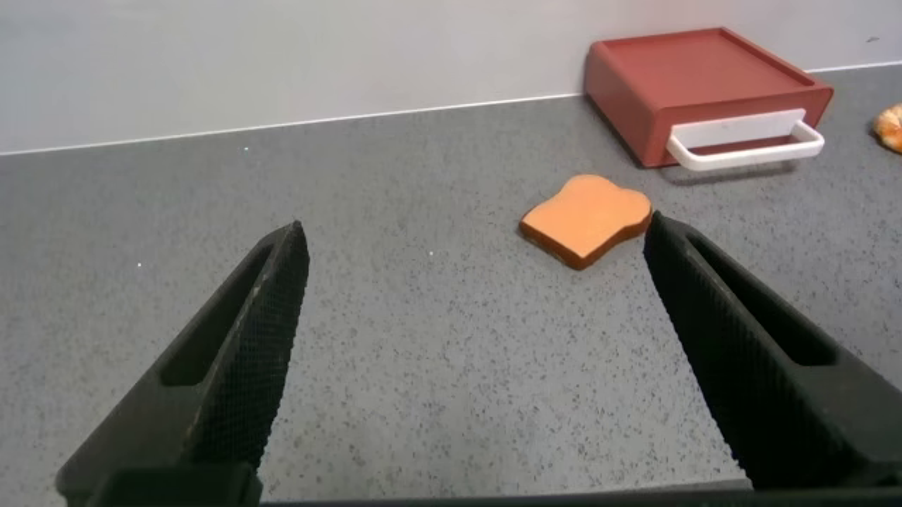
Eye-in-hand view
Input: How long is the white handle, measured along its longest visible side? Give it in inches.
Output: 6.2 inches
Input: Depth estimate for the white handle, please. Give it in inches.
Output: 19.7 inches
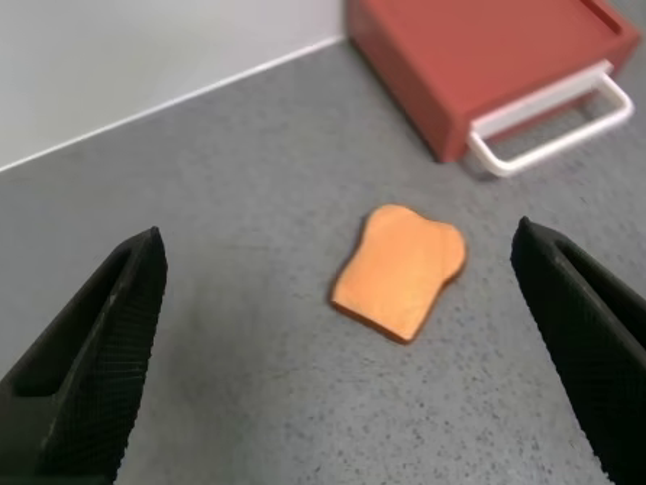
Input: Depth estimate for the white handle, please. Give it in inches.
Output: 17.4 inches
